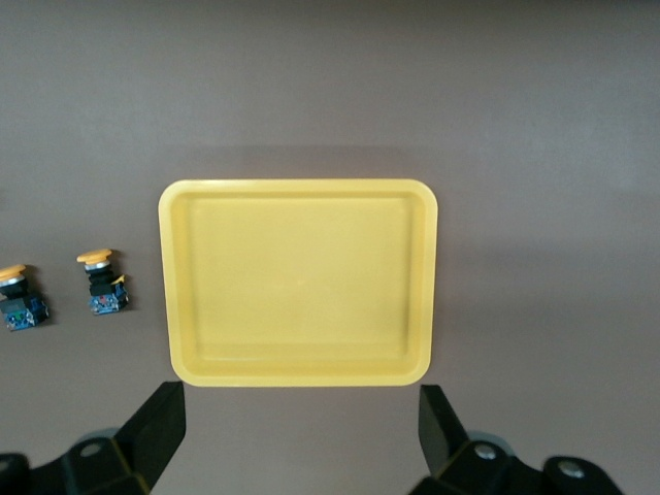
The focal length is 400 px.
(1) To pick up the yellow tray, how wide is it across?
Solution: 33.2 centimetres.
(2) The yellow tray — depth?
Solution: 52.1 centimetres.
